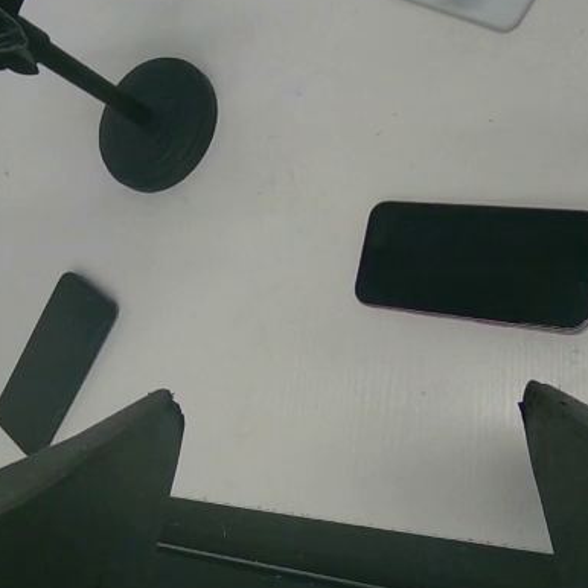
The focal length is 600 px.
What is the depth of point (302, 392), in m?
0.397
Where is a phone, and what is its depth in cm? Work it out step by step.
Pixel: (518, 265)
Endpoints: (474, 318), (486, 206)
Apparent size = sqrt((486 - 474)^2 + (318 - 206)^2) = 113 px
Actual size: about 6.9 cm
Depth = focal length * actual size / apparent size = 600 * 6.9 / 113 = 36.6 cm
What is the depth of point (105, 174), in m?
0.505
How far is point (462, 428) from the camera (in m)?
0.351
